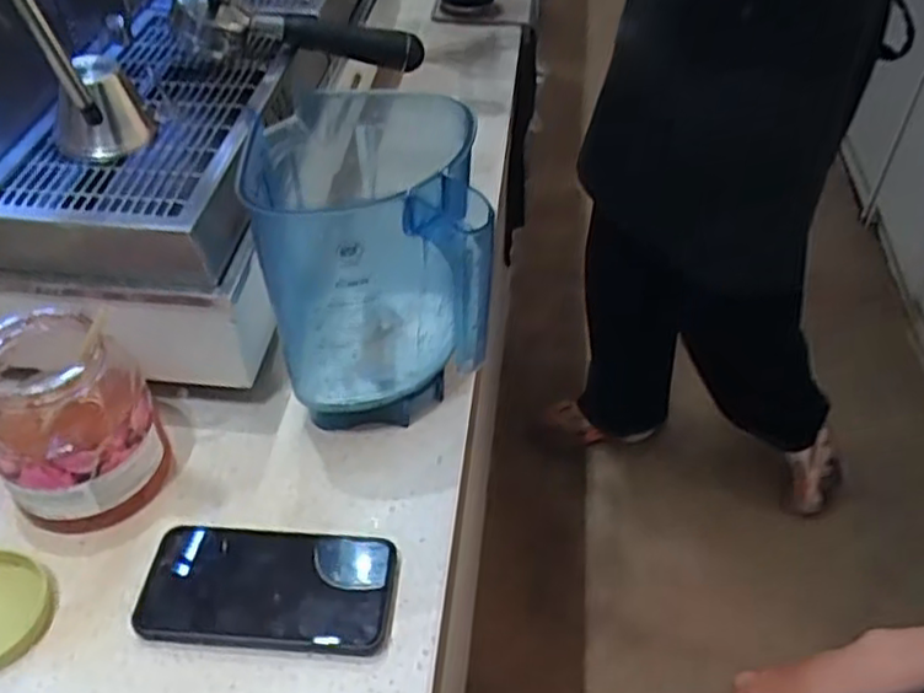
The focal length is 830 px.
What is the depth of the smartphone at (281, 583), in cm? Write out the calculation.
Edge pixels: (145, 581), (392, 598)
Physical size parallel to the image plane ≈ 16.2 cm
Size in the image = sqrt((392 - 145)^2 + (598 - 581)^2) = 248 px
Depth = focal length * physical size / size in the image = 830 * 16.2 / 248 = 54.2 cm
